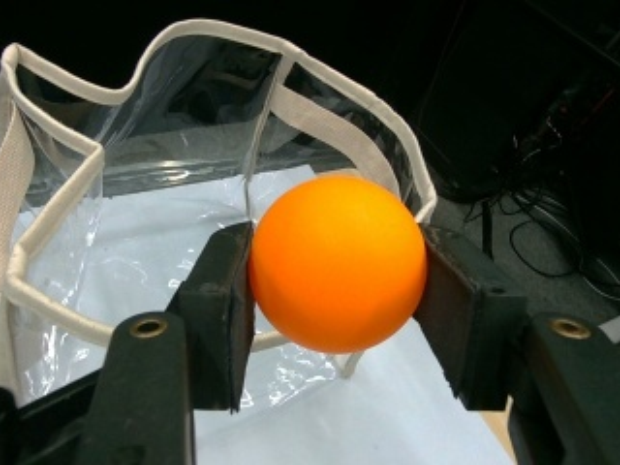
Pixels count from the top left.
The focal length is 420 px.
which one is more distant the spot at pixel <510, 173> or the ball seen at <336, 262>
Answer:
spot at pixel <510, 173>
Determine whether the spot at pixel <181, 55> is positioned farther from the camera than the spot at pixel <487, 398>.
Answer:
Yes
If you measured from the camera, would the spot at pixel <330, 76> or the spot at pixel <531, 113> be closer?
Answer:
spot at pixel <330, 76>
Measure the spot at pixel <200, 212> to the spot at pixel <330, 76>, straight line. (Unit: cm) A rough figure will do.
Answer:
22
What is the depth value of the spot at pixel <200, 212> in cm? A rough figure will do.
Answer:
45
